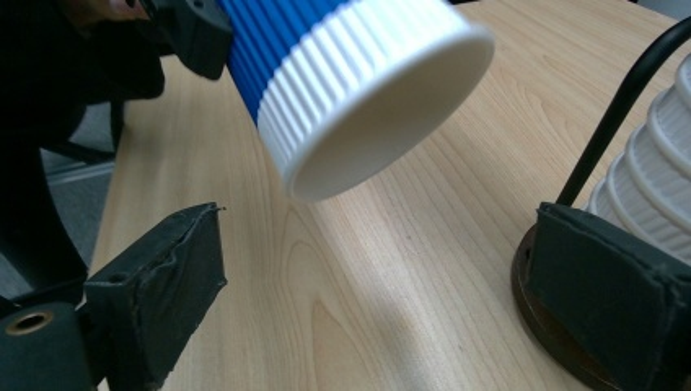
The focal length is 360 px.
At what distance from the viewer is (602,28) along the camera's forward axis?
0.398 metres

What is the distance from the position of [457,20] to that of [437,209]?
0.514ft

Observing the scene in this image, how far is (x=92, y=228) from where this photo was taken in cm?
98.5

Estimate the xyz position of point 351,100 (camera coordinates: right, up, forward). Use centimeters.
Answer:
(0.2, 2.3, 8.5)

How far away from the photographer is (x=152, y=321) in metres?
0.059

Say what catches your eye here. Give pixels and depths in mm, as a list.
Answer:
- cup (359, 90): 84 mm

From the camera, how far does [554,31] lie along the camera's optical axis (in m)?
0.398

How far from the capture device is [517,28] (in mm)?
410

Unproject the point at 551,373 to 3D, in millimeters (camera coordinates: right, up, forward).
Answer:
(95, -82, 161)

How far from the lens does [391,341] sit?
0.575ft

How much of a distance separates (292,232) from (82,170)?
1.267 m

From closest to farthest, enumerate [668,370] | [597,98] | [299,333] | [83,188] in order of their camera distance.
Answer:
[668,370] < [299,333] < [597,98] < [83,188]

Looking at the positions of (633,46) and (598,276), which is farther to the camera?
(633,46)

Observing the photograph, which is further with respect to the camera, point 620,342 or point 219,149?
point 219,149

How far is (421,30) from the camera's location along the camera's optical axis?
84 mm

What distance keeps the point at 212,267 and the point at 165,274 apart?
19 mm

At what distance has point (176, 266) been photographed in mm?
66

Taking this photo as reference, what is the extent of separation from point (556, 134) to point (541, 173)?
0.051m
